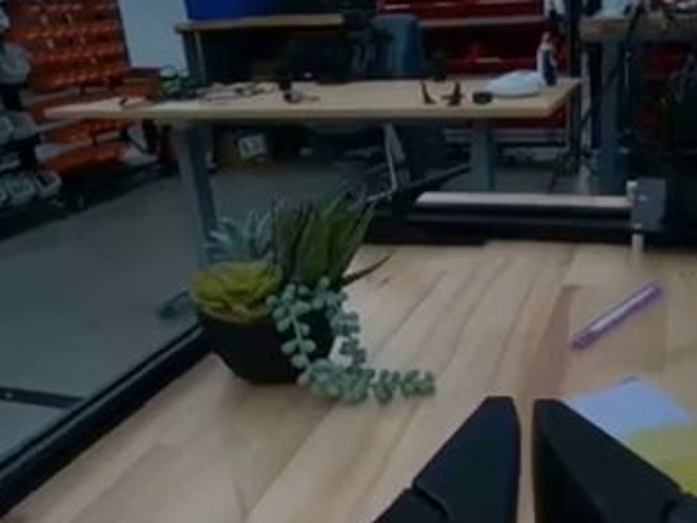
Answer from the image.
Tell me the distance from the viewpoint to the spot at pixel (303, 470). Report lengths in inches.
16.3 in

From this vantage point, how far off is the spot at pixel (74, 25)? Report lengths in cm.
413.5 cm

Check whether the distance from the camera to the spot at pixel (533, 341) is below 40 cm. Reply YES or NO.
NO

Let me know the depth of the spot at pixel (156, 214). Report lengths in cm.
406.4 cm

